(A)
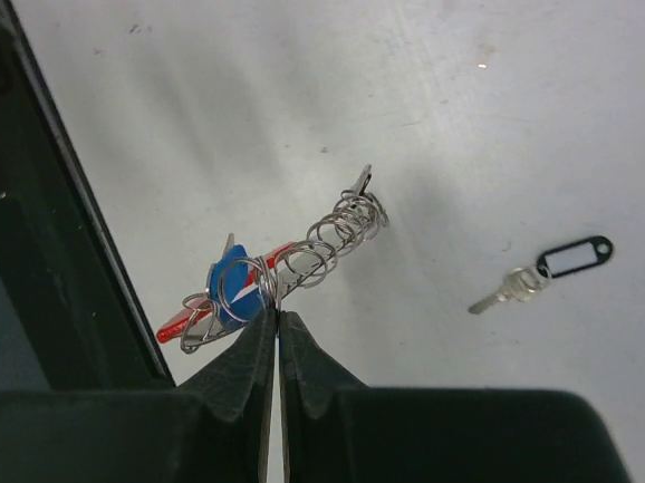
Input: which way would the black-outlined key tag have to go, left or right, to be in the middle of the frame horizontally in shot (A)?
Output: left
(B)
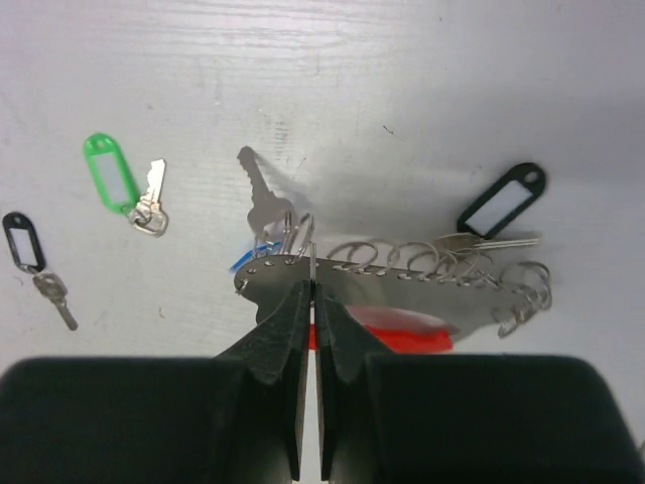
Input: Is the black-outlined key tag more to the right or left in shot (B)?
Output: right
